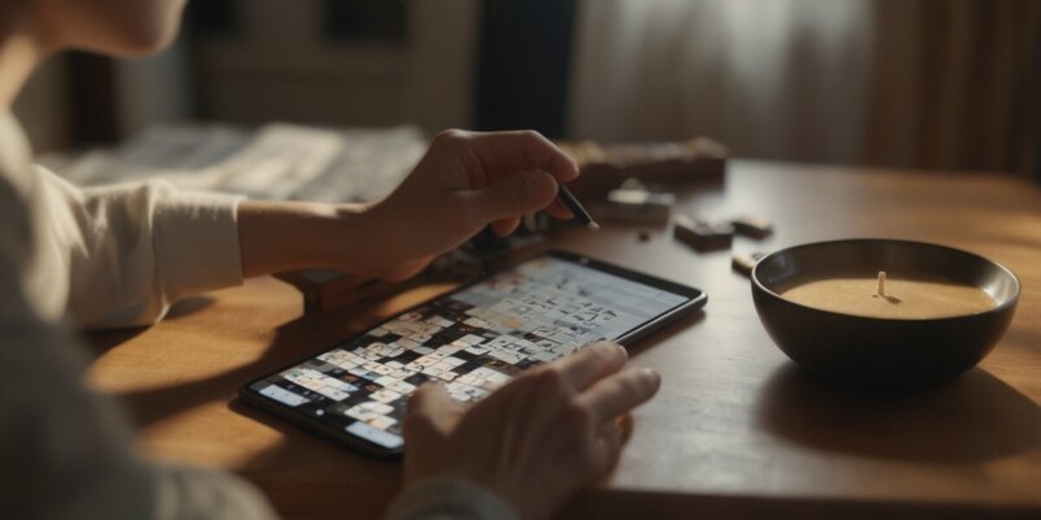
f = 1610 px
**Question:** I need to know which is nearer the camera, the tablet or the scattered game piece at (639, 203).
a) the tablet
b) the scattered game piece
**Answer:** a

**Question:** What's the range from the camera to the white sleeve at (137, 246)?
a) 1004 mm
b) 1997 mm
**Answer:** a

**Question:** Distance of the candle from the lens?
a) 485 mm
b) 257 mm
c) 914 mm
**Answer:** c

